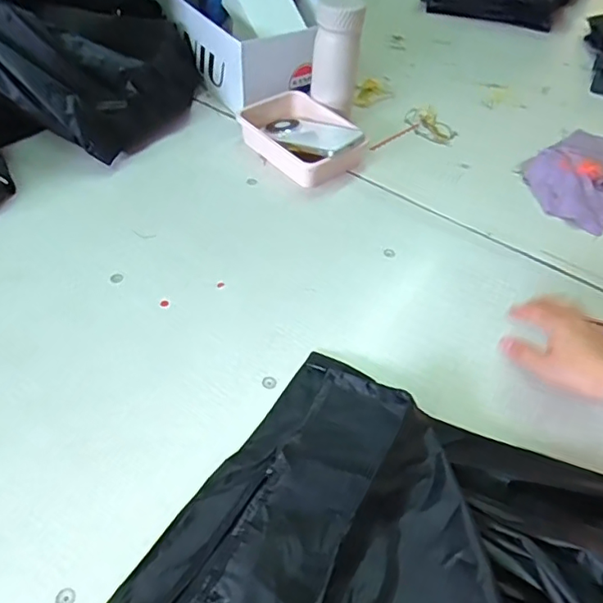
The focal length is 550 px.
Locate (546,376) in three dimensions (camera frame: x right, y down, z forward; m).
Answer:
(0.218, 0.067, 0.487)

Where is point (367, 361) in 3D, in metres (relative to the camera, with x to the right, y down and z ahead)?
(0.068, 0.062, 0.564)

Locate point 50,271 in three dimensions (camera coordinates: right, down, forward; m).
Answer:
(-0.286, -0.034, 0.625)

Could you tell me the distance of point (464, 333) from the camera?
59.9cm

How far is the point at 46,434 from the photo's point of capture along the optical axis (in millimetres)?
493

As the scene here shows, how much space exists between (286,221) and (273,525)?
1.254ft

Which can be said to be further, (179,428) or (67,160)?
(67,160)

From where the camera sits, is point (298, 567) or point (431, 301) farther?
point (431, 301)

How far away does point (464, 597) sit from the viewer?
0.39m

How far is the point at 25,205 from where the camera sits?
0.69m

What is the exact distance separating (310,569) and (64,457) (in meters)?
0.23

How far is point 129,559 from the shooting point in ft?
1.41

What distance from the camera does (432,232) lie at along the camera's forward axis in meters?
0.71

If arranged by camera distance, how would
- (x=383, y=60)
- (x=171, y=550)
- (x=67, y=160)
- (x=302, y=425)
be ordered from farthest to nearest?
(x=383, y=60)
(x=67, y=160)
(x=302, y=425)
(x=171, y=550)

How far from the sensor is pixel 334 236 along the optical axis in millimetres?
690

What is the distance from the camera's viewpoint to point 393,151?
0.83m

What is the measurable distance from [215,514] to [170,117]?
1.976 feet

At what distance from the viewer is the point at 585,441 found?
516mm

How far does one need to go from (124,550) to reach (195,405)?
0.457ft

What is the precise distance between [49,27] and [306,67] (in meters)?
0.36

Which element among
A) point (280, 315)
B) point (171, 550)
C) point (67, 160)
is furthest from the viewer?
point (67, 160)

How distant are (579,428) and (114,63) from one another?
28.16 inches

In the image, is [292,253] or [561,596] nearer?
[561,596]
